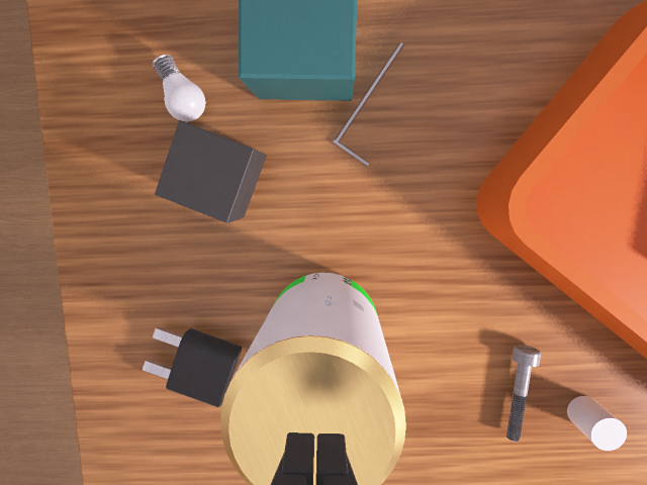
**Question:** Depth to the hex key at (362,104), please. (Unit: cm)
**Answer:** It's about 25.2 centimetres away.

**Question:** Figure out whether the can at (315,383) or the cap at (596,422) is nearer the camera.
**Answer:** The can.

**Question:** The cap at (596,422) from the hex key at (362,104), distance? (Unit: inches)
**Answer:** Estimated: 8.8 inches.

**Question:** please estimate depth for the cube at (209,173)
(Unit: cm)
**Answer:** Approximately 22.3 centimetres.

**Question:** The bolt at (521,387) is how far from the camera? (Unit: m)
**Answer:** The camera is 0.262 metres from the bolt at (521,387).

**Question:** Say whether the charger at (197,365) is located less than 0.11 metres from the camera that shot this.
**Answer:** nope

